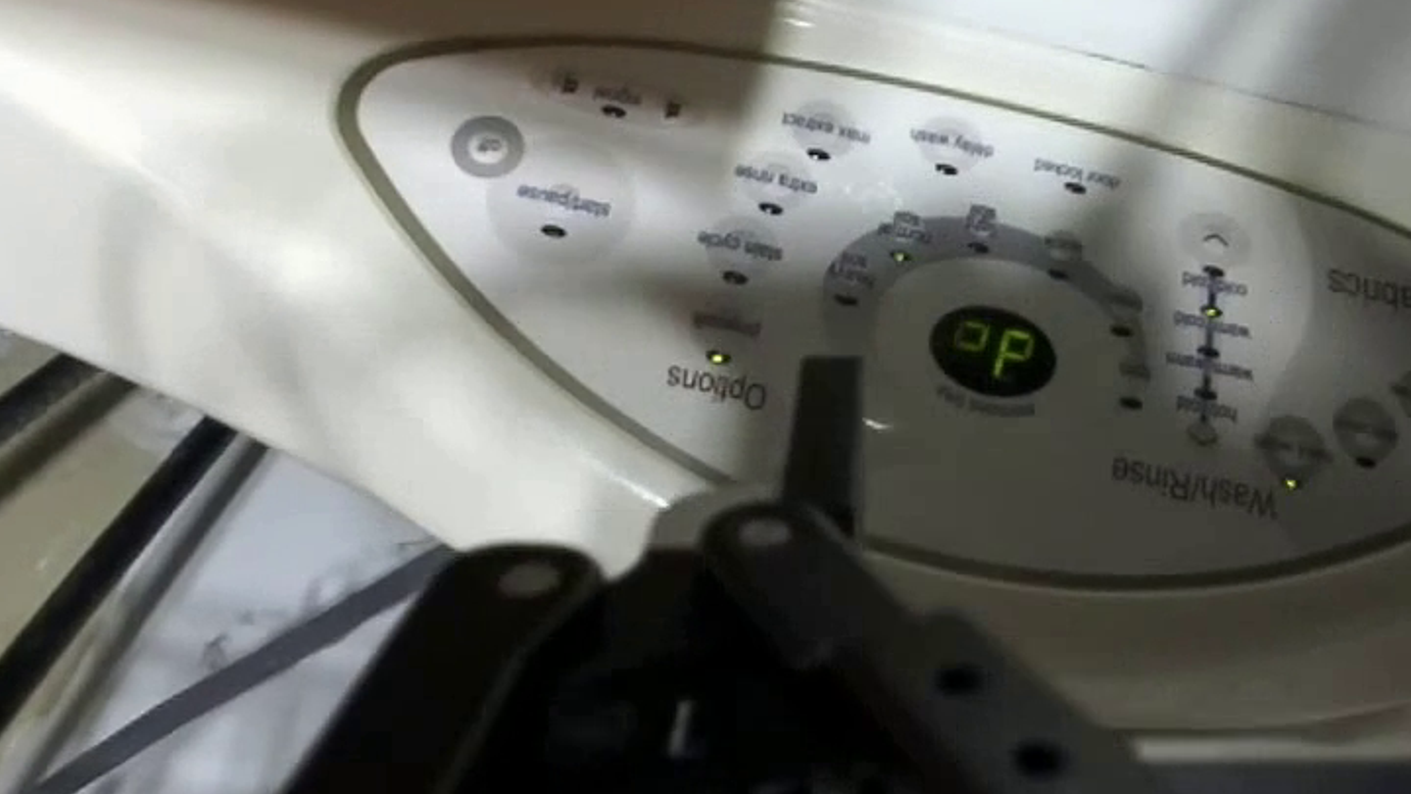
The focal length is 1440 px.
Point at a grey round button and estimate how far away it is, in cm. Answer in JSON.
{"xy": [485, 146], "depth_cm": 38.1}
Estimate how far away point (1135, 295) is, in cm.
39.7
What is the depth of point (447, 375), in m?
0.357
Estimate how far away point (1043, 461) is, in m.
0.369
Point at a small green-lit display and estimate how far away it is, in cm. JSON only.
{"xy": [994, 349], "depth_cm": 38.3}
